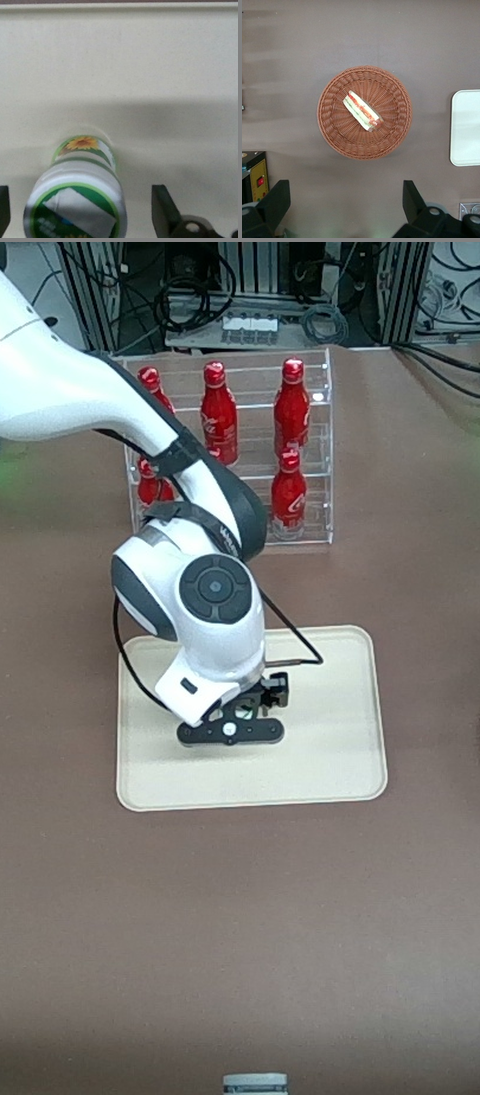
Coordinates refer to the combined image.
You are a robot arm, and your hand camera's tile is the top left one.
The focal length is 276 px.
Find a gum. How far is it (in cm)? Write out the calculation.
Position in the image: (76, 210)
Edge pixels: (27, 200), (124, 200)
Size in the image = 124 - 27 = 97 px
Physical size ≈ 4.9 cm
Depth = focal length · physical size / size in the image = 276 · 4.9 / 97 = 13.9 cm
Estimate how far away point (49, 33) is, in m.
0.214
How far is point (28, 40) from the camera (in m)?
0.214
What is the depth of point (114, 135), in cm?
22.2
